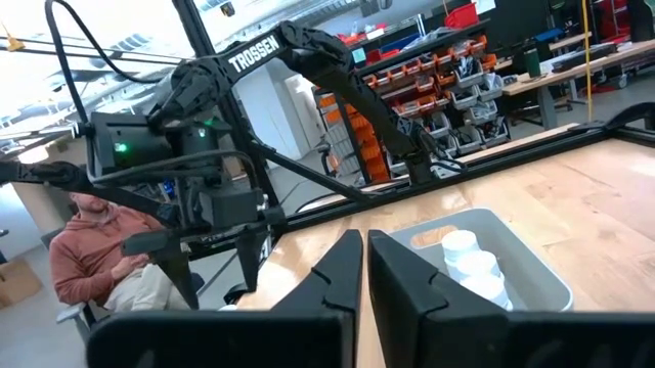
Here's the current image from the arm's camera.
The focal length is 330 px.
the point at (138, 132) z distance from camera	0.34 metres
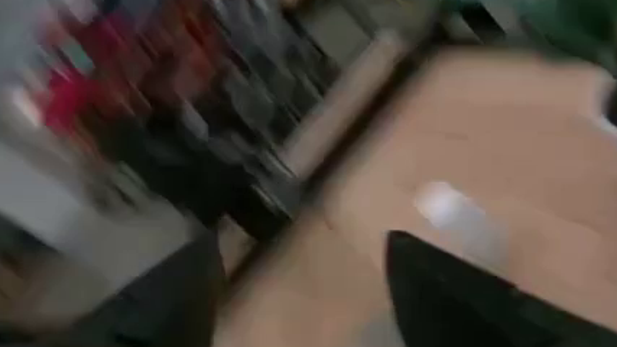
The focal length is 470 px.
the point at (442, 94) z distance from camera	0.64 metres
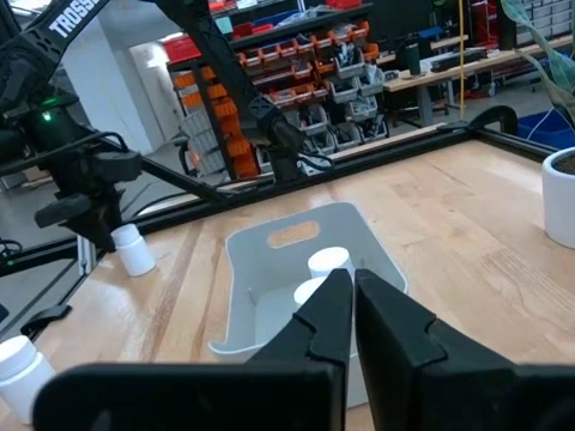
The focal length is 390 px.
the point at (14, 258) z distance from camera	0.78 metres
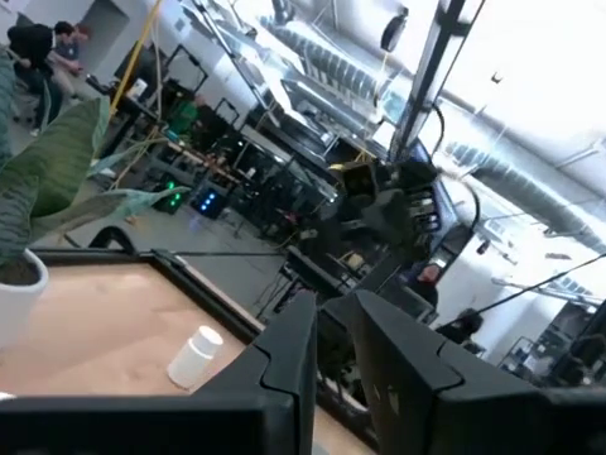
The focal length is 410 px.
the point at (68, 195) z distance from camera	0.32 metres
